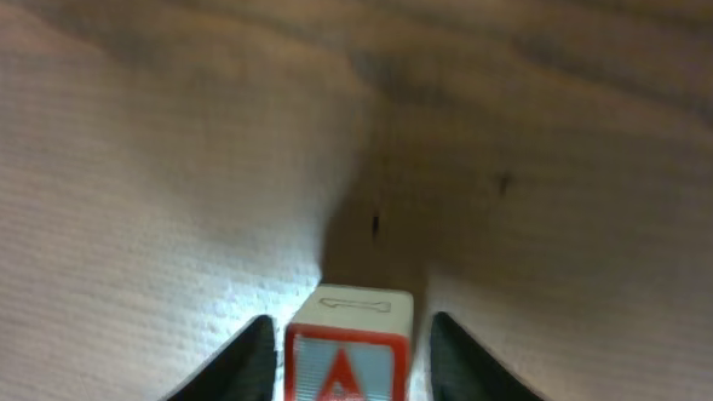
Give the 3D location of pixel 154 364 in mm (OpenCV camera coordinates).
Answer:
(-69, 56, 132)

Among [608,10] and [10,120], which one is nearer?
[608,10]

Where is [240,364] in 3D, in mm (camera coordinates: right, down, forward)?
(-22, 30, 72)

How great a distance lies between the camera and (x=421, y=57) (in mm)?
109

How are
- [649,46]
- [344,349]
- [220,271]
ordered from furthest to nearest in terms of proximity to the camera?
[220,271], [649,46], [344,349]

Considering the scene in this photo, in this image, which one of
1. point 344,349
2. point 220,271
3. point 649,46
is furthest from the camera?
point 220,271

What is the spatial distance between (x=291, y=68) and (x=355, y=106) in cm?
2.2

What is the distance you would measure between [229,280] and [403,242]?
2.23 inches

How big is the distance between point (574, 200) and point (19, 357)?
19.4 cm

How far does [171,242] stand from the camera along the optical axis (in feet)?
0.41

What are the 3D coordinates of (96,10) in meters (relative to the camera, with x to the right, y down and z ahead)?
(-0.083, -0.060, 0.122)

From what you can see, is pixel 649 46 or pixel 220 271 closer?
pixel 649 46

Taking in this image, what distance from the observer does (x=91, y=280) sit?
132 millimetres

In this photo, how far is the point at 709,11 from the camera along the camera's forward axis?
0.323ft

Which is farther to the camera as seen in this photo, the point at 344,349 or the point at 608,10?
the point at 608,10

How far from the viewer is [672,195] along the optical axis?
104mm

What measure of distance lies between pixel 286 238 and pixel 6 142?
0.10 metres

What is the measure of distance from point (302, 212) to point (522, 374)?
3.15 inches

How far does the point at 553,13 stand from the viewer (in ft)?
0.34

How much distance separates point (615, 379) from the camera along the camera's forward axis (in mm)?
111

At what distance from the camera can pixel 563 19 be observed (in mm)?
103

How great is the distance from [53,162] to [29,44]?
0.04 meters

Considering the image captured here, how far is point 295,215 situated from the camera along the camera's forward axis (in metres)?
0.12
